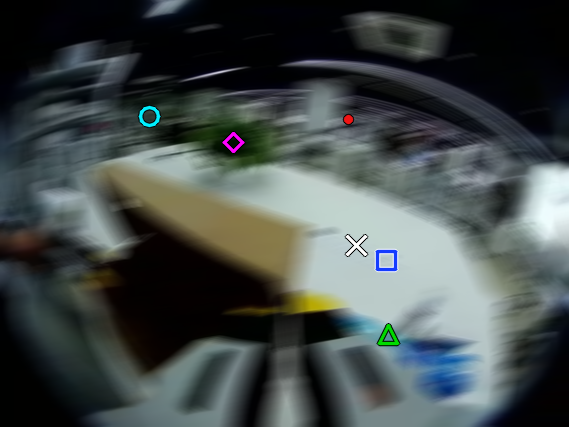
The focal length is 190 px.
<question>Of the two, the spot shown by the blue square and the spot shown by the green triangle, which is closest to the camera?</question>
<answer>the spot shown by the green triangle</answer>
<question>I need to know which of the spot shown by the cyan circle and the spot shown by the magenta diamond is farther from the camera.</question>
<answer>the spot shown by the cyan circle</answer>
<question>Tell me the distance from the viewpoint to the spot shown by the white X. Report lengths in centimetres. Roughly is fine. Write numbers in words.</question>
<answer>fifty centimetres</answer>
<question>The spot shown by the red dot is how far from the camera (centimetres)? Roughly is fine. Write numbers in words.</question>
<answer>five hundred forty-eight centimetres</answer>
